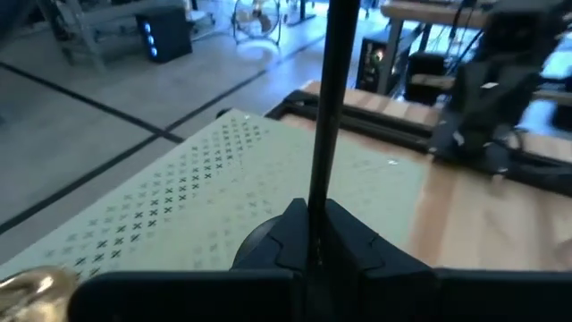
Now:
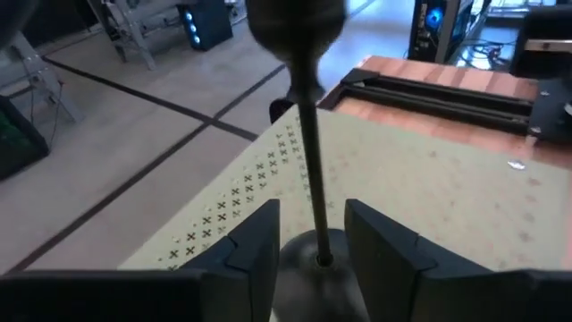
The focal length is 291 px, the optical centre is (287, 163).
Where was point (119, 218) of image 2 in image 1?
[48, 229]
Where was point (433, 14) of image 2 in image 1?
[377, 54]
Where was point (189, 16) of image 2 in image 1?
[148, 27]
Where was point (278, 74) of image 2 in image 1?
[233, 94]
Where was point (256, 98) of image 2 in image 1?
[210, 115]
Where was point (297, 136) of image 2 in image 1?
[233, 132]
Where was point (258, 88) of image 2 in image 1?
[214, 104]
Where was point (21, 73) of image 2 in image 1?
out of view
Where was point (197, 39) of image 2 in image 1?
[155, 51]
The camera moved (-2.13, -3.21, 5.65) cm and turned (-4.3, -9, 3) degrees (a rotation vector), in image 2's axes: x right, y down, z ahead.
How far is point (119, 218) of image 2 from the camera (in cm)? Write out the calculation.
Same point in image 1: (48, 229)
Lens distortion: small
Corrected for the turn = (48, 229) rotated by (4.3, 9, -3) degrees = (122, 211)
Shift in y = 211 - 218 = -7 px, too small to triangulate
Depth ≈ 172.5 cm
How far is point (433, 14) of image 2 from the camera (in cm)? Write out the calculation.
Same point in image 1: (377, 54)
Lens distortion: small
Corrected for the turn = (377, 54) rotated by (4.3, 9, -3) degrees = (427, 14)
Shift in x = 427 - 433 = -6 px, too small to triangulate
Depth ≈ 199.4 cm
